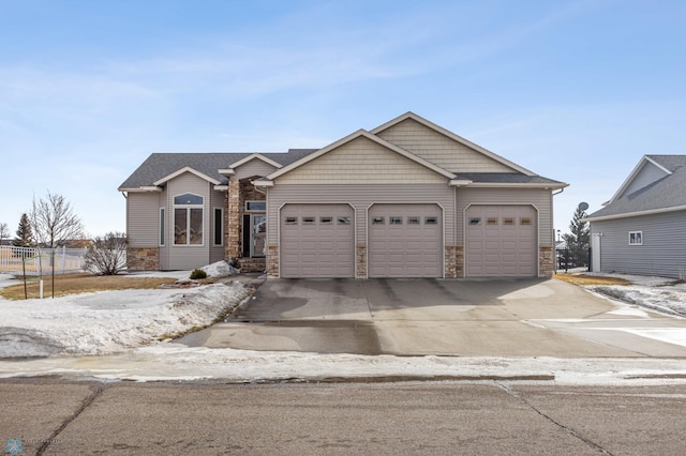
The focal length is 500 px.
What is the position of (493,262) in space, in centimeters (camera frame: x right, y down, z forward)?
(577, 133, 1925)

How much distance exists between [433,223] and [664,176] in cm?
1553

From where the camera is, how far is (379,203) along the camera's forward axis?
18500mm

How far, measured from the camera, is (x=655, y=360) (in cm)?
783

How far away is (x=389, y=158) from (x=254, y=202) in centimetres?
756

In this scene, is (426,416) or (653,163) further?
(653,163)

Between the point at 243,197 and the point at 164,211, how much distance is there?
3870 millimetres

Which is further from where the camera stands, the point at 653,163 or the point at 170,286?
the point at 653,163

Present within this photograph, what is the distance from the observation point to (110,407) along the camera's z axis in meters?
5.26

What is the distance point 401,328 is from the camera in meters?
10.7

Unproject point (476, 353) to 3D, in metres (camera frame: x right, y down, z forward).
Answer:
(2.22, 2.10, 8.36)

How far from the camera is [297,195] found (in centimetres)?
1842

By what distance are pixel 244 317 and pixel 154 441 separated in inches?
304

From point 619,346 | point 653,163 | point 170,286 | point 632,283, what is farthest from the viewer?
point 653,163

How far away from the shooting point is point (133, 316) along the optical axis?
33.4ft

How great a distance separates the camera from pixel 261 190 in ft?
64.5

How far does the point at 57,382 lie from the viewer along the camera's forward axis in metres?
6.26

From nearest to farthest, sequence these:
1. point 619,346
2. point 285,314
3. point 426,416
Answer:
point 426,416, point 619,346, point 285,314

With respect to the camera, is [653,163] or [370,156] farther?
[653,163]

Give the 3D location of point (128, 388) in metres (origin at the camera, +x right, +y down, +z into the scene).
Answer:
(-2.58, 1.92, 6.02)

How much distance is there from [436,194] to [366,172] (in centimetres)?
272

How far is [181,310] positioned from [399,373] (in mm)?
6042

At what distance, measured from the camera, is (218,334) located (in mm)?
9914
